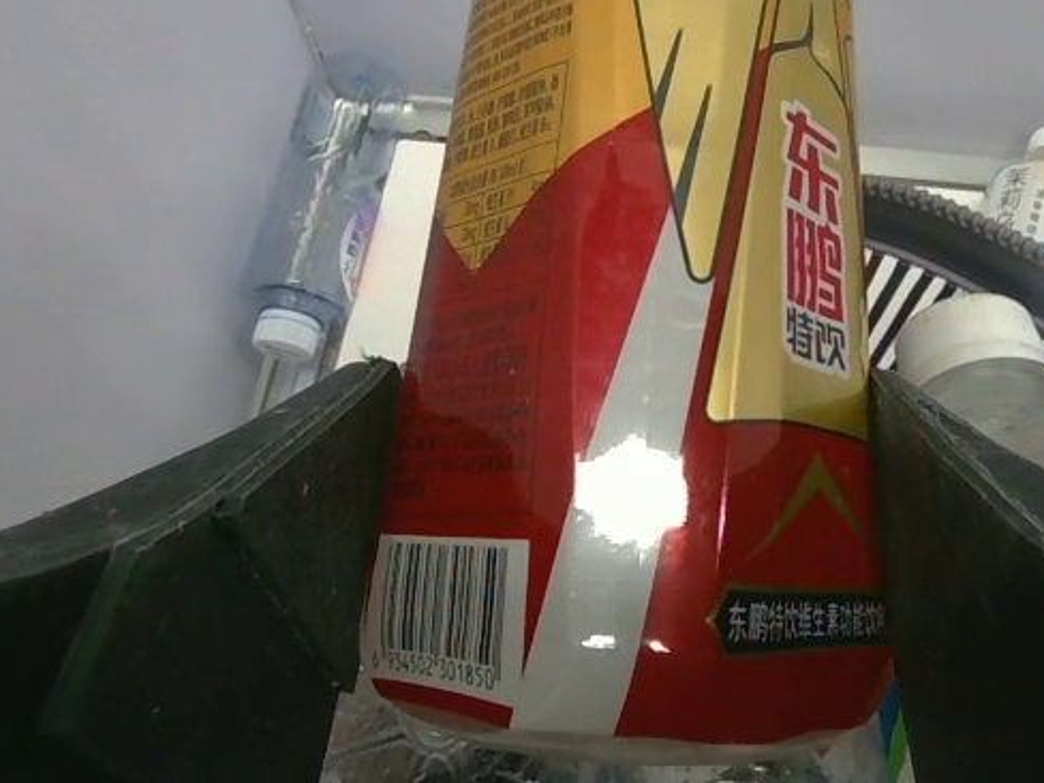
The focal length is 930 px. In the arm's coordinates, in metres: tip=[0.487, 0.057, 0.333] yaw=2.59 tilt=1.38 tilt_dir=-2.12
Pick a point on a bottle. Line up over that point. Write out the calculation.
Bottle: at (659, 249)
Spot straight below the gripper: (629, 382)
Error right in the image ≈ 0.005 m
Error up in the image ≈ 0.001 m
Image right, in the arm's axes = (cos(yaw), sin(yaw)) = (cos(2.59), sin(2.59)) = (-0.852, 0.524)
Image up, in the arm's axes = (-sin(yaw), cos(yaw)) = (-0.524, -0.852)
Move = error right · image right + error up · image up = 0.005 · (-0.852, 0.524) + 0.001 · (-0.524, -0.852) = (-0.005, 0.002) m
Target = tip + move = (0.487, 0.057) + (-0.005, 0.002) = (0.482, 0.059) m
Distance to move = √((-0.005)² + 0.002²) = 0.005 m
Lined up before the move (within 0.02 m)? 0.005 < 0.02, so yes
